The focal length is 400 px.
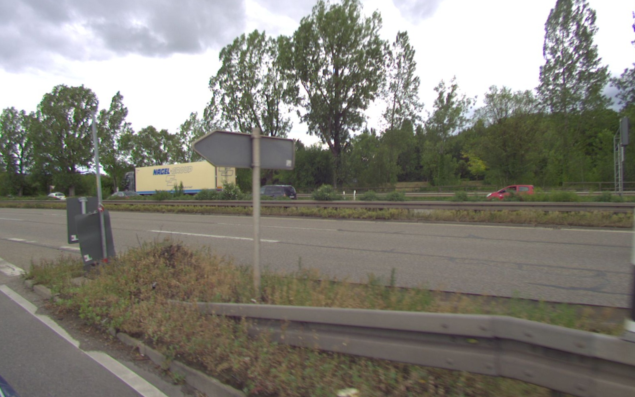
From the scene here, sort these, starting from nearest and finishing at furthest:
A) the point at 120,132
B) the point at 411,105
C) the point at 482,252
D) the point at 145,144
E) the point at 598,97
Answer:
the point at 482,252, the point at 598,97, the point at 411,105, the point at 145,144, the point at 120,132

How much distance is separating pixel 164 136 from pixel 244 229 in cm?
6144

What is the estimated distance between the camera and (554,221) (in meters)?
13.4

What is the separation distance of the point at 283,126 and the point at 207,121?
11.9 metres

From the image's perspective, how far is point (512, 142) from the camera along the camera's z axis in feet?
131

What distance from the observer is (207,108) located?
60317mm

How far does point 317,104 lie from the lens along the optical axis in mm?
42723

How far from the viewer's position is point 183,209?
2500 cm

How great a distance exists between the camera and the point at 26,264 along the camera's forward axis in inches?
329

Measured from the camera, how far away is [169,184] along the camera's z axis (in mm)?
40710

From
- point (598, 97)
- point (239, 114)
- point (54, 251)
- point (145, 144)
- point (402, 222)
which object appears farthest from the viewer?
point (145, 144)

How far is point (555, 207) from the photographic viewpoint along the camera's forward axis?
534 inches

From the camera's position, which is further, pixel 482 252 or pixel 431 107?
pixel 431 107

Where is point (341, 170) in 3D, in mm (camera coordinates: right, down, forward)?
(2835, -3250, 47820)

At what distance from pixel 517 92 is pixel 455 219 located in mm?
29125

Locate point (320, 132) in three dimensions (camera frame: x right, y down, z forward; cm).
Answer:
(40, -827, 5164)

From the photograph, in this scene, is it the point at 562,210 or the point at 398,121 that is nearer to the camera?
the point at 562,210

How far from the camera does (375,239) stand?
11.3m

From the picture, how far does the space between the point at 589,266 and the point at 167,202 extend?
24.4 m

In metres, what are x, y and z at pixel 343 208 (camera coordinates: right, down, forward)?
(1.17, 0.44, 18.31)

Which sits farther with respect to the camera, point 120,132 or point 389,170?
point 120,132

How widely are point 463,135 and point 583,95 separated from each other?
11491mm

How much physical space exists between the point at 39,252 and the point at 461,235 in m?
11.3
